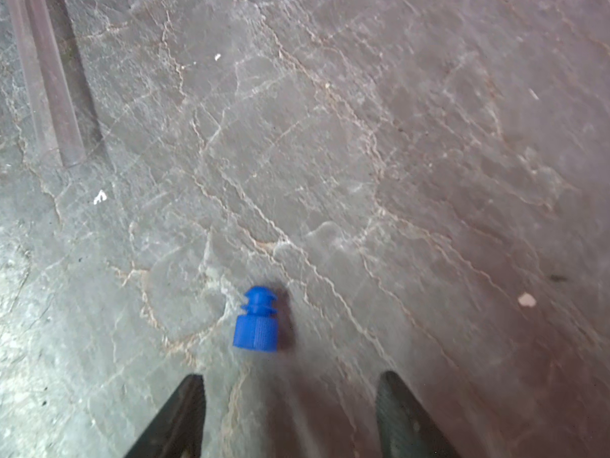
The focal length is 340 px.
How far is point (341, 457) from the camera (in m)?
0.12
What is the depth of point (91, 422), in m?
0.12
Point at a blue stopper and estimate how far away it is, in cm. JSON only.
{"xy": [256, 328], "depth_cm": 11.8}
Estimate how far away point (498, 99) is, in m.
0.17
